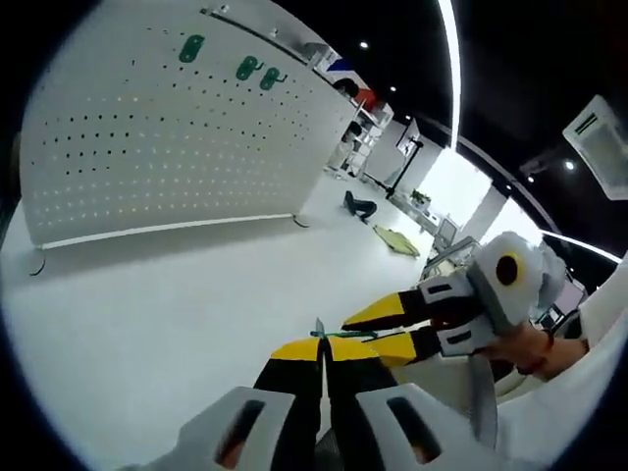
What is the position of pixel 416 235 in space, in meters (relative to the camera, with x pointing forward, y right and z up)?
(1.366, 0.692, 0.038)

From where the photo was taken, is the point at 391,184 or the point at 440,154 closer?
the point at 391,184

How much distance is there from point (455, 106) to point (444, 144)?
8.891 ft

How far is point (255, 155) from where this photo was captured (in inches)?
14.81

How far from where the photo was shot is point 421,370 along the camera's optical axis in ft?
0.889

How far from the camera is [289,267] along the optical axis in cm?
42.8

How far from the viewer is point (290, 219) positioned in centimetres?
60.8

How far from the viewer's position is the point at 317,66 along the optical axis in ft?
6.738

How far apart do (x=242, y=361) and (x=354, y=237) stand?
0.584 m

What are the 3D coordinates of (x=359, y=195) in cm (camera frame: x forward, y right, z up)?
(138.5, 27.6, 30.6)

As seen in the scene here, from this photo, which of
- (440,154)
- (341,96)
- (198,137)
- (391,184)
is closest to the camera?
(198,137)

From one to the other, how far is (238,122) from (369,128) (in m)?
4.735

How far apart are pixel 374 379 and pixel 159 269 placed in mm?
328

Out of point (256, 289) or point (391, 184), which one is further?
point (391, 184)

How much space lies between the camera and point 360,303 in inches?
17.42

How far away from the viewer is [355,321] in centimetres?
14.0

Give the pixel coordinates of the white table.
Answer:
[146, 314]

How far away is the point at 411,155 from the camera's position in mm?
2015
